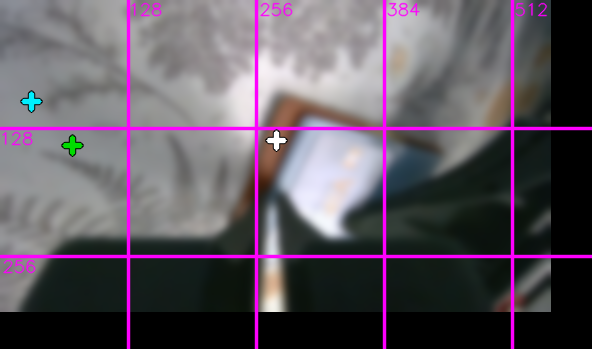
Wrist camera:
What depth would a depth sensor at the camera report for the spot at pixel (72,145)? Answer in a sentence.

The scene depth at the spot at pixel (72,145) is 103 millimeters.

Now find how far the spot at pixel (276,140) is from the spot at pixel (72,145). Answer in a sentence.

Taking depth into account, the spot at pixel (72,145) and the spot at pixel (276,140) are 84 millimeters apart.

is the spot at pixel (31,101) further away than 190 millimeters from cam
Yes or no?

no

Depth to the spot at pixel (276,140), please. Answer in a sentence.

From the viewpoint of this photo, the spot at pixel (276,140) is 139 millimeters away.

